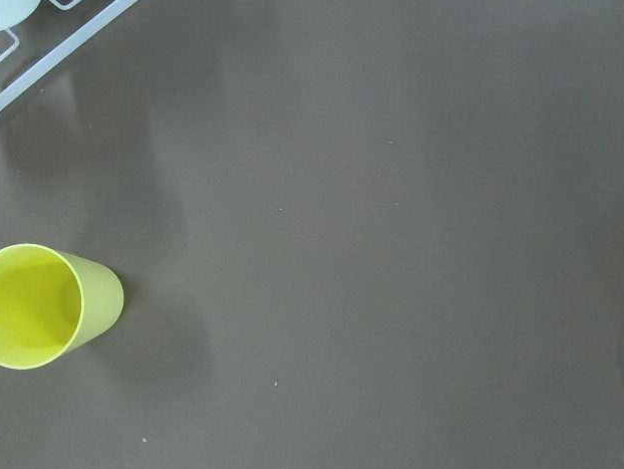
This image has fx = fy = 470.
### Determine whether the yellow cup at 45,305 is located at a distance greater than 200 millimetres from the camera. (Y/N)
Y.

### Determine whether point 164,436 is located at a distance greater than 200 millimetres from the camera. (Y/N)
Y.

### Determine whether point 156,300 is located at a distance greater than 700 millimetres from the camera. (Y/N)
N.

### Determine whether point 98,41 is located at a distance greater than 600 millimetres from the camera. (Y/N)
N.

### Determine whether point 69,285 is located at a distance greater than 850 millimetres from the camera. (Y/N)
N.

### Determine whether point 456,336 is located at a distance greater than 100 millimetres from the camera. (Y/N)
Y.

